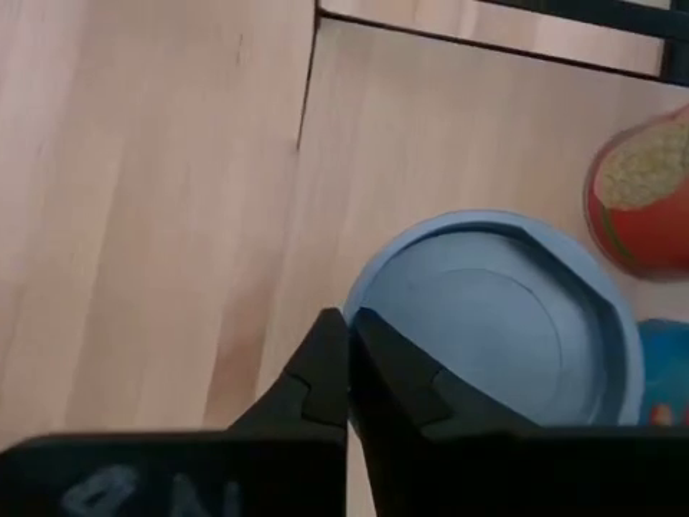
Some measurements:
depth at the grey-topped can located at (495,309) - 11.7cm
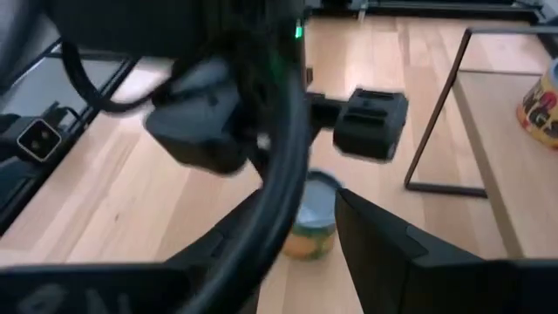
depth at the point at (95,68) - 51.2cm
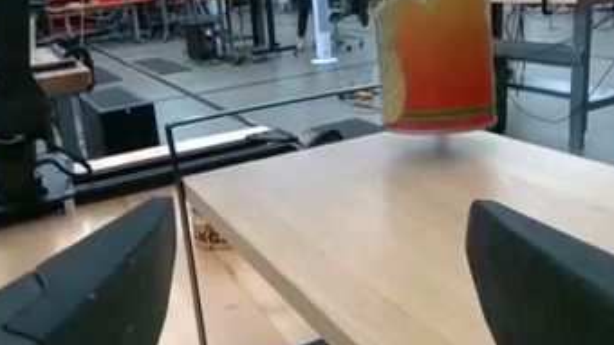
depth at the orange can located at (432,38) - 32.6cm
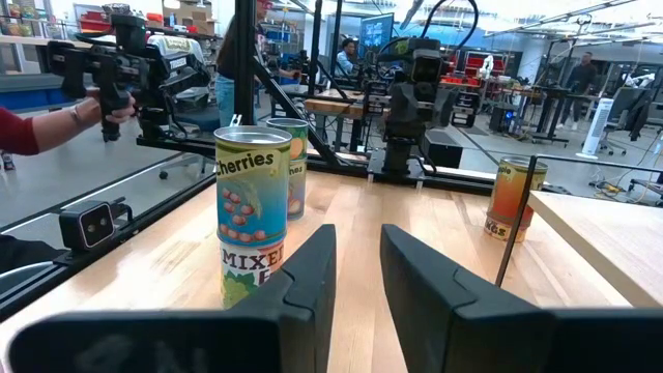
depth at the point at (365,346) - 31.4cm
